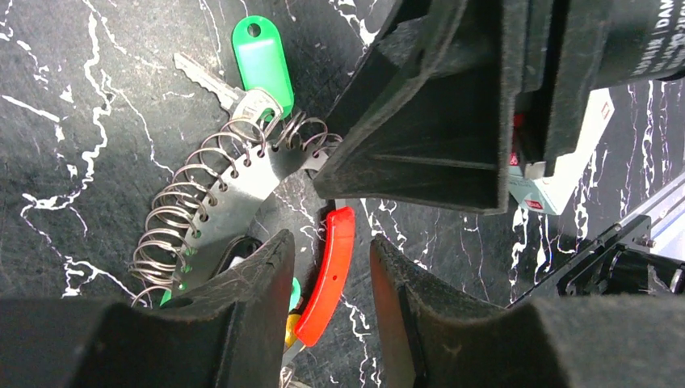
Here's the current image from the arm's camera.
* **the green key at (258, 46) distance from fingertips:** 9.7 cm
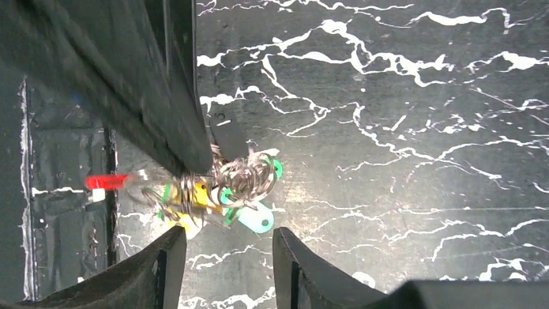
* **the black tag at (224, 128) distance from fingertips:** 15.1 cm
